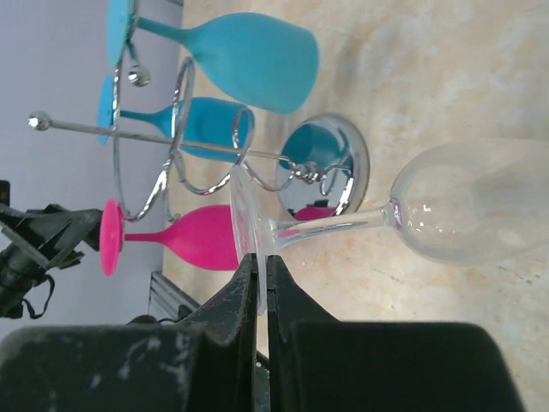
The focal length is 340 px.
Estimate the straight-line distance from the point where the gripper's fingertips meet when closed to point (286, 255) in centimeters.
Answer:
34.0

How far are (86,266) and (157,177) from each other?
0.926 feet

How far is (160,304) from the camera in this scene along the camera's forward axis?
850mm

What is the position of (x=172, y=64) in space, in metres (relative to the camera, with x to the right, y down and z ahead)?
(-0.265, -0.376, 0.872)

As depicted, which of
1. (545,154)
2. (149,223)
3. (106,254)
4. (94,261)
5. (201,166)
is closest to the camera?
(545,154)

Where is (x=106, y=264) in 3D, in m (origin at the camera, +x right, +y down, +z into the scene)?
(-0.164, 0.054, 0.326)

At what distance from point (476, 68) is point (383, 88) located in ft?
0.309

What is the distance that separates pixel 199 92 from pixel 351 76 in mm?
411

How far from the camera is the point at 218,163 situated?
0.646 meters

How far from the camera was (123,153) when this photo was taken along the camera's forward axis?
83.3 centimetres

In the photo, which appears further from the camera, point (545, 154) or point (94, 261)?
point (94, 261)

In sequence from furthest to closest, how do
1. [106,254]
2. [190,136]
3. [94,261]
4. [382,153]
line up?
[94,261]
[190,136]
[382,153]
[106,254]

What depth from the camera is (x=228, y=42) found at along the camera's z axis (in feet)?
0.895

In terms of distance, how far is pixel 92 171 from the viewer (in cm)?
79.7

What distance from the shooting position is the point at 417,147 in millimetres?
335

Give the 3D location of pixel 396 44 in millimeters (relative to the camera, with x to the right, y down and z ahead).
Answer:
(130, -175, 355)

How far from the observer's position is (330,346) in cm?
3.2

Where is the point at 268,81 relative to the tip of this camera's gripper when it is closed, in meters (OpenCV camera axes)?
(-0.002, -0.131, 0.145)

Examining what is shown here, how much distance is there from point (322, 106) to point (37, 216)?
0.377m

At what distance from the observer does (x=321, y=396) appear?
3.0 centimetres

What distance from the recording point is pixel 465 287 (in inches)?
11.65

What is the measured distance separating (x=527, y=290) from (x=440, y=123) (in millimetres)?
161

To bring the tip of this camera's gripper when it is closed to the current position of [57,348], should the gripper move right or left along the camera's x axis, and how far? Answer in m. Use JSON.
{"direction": "left", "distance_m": 0.017}

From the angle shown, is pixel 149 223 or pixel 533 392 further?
pixel 149 223

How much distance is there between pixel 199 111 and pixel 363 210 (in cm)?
22.3

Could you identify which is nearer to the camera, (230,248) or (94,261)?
(230,248)

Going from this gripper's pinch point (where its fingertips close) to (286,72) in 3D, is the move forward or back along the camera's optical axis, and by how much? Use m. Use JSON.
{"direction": "forward", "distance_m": 0.147}
